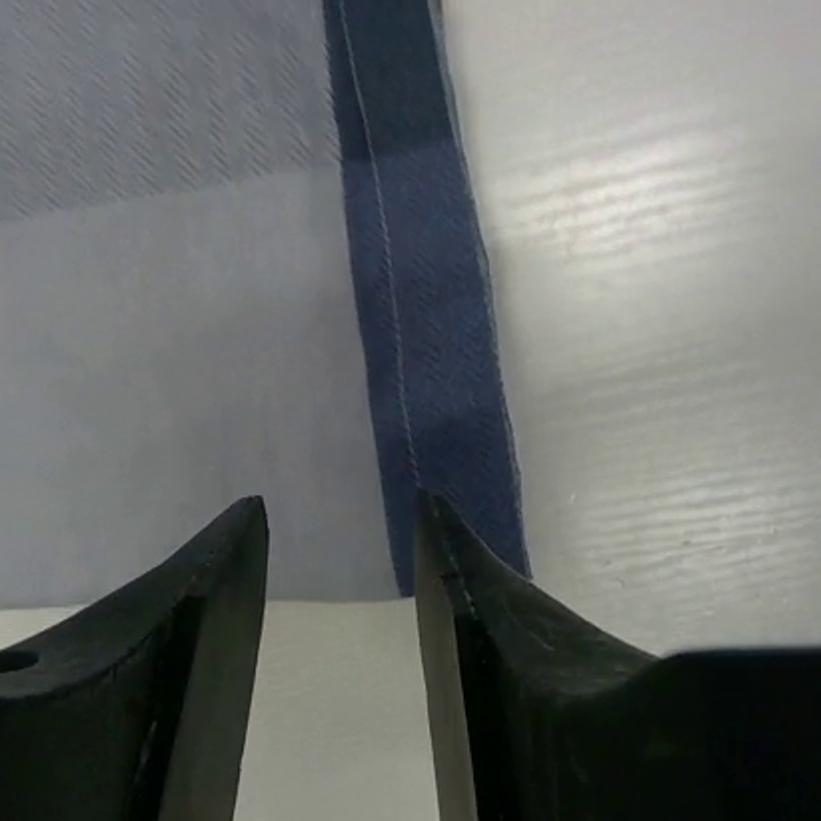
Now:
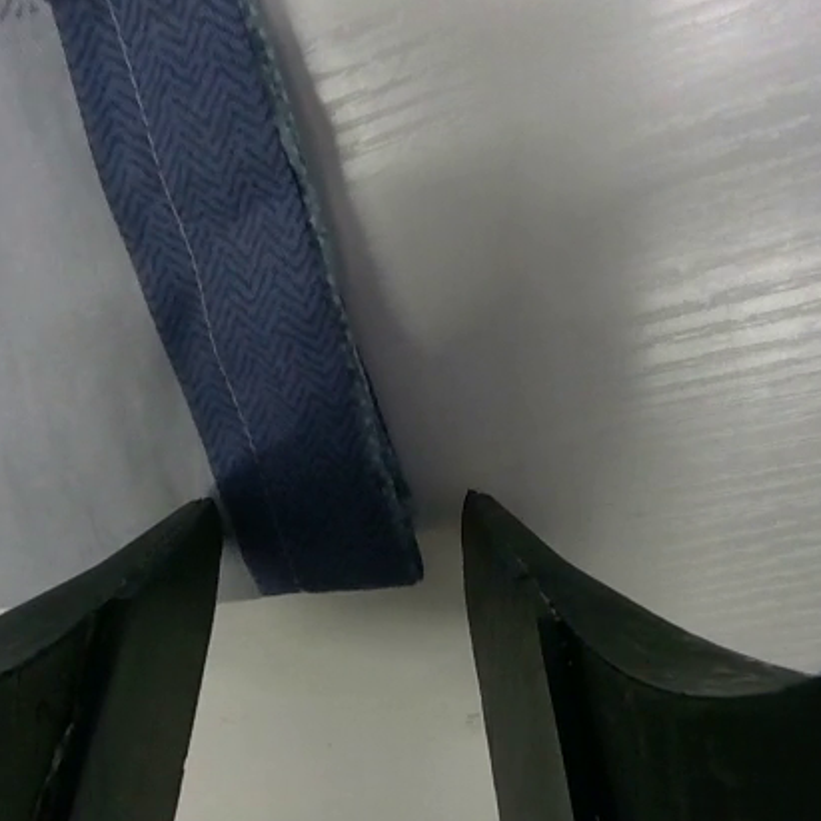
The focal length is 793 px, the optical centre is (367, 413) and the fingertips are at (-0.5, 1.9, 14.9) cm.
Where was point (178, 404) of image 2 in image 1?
[366, 430]
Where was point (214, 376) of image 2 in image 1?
[398, 417]
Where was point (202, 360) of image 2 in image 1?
[392, 405]
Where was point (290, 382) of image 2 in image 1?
[456, 412]
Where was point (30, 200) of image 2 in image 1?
[298, 280]
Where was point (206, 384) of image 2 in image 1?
[391, 423]
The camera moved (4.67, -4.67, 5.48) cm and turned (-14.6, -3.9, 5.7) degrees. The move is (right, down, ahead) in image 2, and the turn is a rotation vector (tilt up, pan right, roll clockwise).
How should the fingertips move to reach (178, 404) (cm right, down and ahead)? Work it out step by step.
Match in image 1: (366, 430)
Lens distortion: small
Without the rotation = (366, 430) rotated by (14.6, 3.9, -5.7) degrees = (412, 222)
Disparity in x = 412 - 178 = 234 px
Pixels from centre = 412 - 367 = 45 px
Depth = (focal length · move right - pixels from centre · move ahead) / disparity = (793 · 4.67 - 45 · 5.48) / 234 = (3703.31 - 246.6) / 234 = 3456.71 / 234 = 14.8 cm
Right of the camera = (x - centre x) · depth / focal length = (178 - 367) · 14.8 / 793 = -3.5 cm
Down from the camera = (y - centre y) · depth / focal length = (404 - 413) · 14.8 / 793 = -0.2 cm
Offset = (right, down, depth) - fingertips = (-3.5, -0.2, 14.8) - (-0.5, 1.9, 14.9) = (-3.0, -2.1, -0.1) cm
Would the fingertips close on that exact spot? maybe
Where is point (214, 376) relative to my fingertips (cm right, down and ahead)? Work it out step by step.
Match in image 1: (398, 417)
Lens distortion: small
Without the rotation = (398, 417) rotated by (14.6, 3.9, -5.7) degrees = (444, 204)
Disparity in x = 444 - 214 = 230 px
Pixels from centre = 444 - 367 = 77 px
Depth = (focal length · move right - pixels from centre · move ahead) / disparity = (793 · 4.67 - 77 · 5.48) / 230 = (3703.31 - 421.96) / 230 = 3281.35 / 230 = 14.3 cm
Right of the camera = (x - centre x) · depth / focal length = (214 - 367) · 14.3 / 793 = -2.8 cm
Down from the camera = (y - centre y) · depth / focal length = (376 - 413) · 14.3 / 793 = -0.7 cm
Offset = (right, down, depth) - fingertips = (-2.8, -0.7, 14.3) - (-0.5, 1.9, 14.9) = (-2.3, -2.6, -0.6) cm
Would the fingertips close on that exact spot? no
